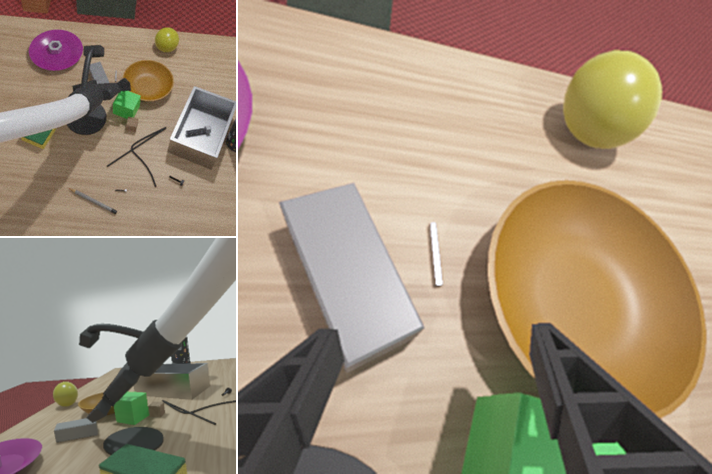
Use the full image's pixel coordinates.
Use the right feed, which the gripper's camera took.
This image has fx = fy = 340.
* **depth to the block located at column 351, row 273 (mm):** 144
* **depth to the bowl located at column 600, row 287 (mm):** 210
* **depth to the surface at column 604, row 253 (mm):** 220
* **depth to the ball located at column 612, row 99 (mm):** 219
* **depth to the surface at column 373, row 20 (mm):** 1172
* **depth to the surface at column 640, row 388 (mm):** 174
